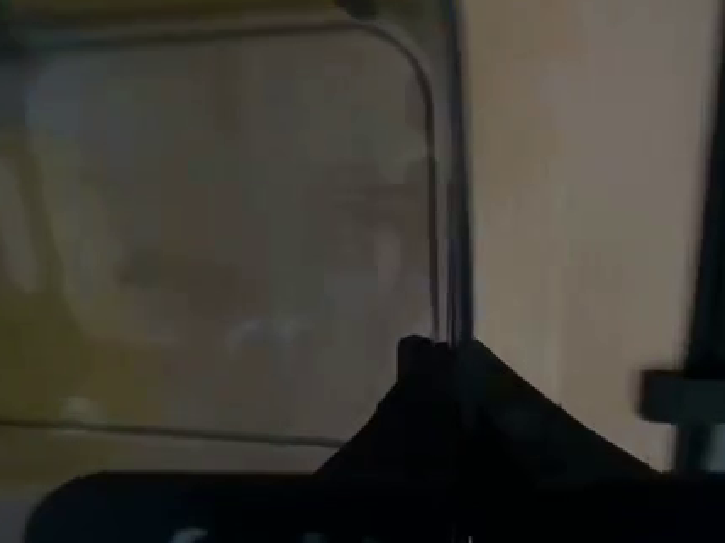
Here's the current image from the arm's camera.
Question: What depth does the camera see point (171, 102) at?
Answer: 23.2cm

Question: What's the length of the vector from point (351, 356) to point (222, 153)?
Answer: 10.6cm

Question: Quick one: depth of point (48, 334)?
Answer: 27.6cm

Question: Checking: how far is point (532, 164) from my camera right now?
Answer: 23.2cm

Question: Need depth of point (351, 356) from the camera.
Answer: 25.8cm

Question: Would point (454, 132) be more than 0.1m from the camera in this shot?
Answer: Yes

